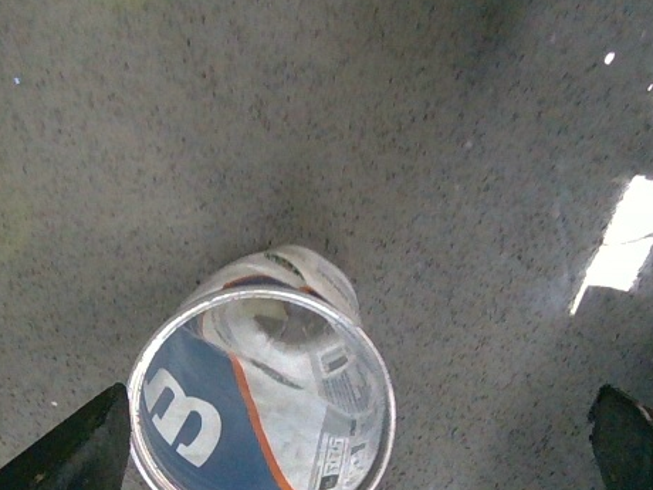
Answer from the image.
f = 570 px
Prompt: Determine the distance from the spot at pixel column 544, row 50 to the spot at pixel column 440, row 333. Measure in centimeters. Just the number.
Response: 18

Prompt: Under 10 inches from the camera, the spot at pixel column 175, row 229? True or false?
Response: False.

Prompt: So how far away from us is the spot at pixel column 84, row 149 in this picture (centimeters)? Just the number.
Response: 35

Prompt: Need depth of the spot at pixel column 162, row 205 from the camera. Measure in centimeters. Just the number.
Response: 35

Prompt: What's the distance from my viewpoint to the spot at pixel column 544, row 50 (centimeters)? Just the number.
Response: 35

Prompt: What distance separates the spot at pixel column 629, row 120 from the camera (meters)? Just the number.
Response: 0.36

